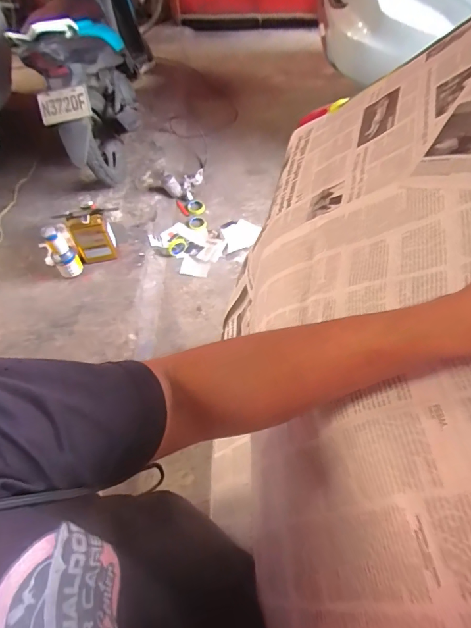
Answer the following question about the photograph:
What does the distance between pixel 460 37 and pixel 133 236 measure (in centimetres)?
155.2

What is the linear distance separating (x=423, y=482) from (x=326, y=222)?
0.333 m

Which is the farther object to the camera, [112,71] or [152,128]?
[152,128]

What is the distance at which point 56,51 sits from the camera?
149.7cm

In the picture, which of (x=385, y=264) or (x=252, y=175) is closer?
(x=385, y=264)

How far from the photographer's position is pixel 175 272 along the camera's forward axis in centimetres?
180.4

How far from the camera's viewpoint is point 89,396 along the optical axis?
0.262m

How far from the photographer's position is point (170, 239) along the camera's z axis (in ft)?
6.196

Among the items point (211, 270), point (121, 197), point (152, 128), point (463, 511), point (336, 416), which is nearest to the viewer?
point (463, 511)

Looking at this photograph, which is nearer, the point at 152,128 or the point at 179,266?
the point at 179,266

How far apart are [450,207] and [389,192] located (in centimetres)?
8.8

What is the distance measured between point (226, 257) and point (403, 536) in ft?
5.469

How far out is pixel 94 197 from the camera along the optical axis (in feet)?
6.616

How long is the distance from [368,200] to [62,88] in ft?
5.637

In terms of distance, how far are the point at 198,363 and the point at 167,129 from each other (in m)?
2.236

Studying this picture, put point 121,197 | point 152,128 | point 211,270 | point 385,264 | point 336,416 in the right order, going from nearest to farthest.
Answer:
point 336,416 < point 385,264 < point 211,270 < point 121,197 < point 152,128

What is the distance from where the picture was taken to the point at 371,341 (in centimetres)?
26.5

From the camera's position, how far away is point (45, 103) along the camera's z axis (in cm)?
165.5

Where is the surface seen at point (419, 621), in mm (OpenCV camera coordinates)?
(112, 187, 231)

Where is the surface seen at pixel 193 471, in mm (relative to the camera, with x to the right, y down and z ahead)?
(-152, 575, 1390)

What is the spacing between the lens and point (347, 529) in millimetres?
294

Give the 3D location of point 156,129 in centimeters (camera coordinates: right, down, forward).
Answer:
(-46.1, -107.4, 221.5)

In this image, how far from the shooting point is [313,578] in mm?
310
